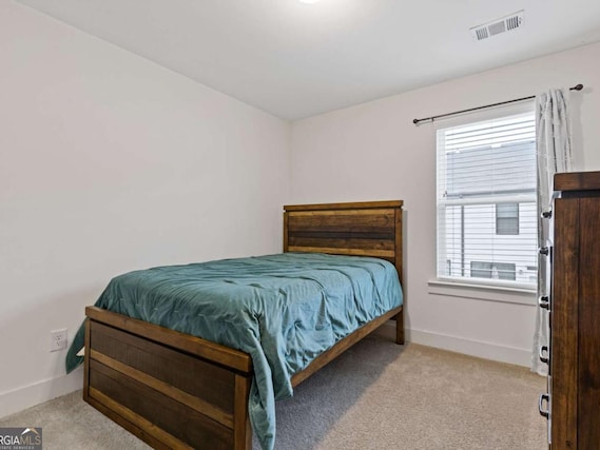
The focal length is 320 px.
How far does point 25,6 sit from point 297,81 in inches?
71.8

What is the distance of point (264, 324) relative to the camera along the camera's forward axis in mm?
1326

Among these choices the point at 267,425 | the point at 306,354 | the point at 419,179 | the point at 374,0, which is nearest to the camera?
the point at 267,425

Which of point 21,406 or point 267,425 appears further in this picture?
point 21,406

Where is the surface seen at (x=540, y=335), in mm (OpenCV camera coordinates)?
(1703, 783, 2181)

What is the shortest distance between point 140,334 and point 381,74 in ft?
8.41

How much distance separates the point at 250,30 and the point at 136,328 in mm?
1923

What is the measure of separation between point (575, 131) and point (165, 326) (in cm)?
290

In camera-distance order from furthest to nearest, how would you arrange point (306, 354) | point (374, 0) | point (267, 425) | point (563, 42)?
point (563, 42), point (374, 0), point (306, 354), point (267, 425)

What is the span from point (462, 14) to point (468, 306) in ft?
7.00

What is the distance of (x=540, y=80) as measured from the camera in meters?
2.32

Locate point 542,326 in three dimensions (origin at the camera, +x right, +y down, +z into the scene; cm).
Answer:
(169, 70, 215)

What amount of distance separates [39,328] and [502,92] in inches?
143

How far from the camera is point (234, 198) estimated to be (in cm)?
321

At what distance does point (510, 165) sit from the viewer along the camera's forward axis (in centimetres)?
246

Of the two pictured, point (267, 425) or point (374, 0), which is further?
point (374, 0)

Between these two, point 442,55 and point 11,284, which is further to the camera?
point 442,55

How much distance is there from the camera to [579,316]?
78 centimetres

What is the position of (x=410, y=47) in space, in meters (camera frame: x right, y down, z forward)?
(0.80, -1.28, 2.26)

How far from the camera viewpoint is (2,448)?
62.5 inches

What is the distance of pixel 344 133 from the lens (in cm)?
339

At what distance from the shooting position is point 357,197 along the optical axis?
10.7ft

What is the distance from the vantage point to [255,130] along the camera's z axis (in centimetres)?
346
